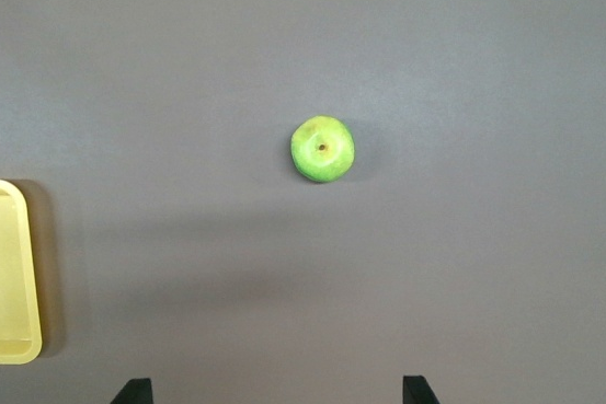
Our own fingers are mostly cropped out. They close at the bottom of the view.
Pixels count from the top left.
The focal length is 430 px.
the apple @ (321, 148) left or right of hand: right
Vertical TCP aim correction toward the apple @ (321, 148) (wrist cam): up
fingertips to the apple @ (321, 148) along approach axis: 360 mm
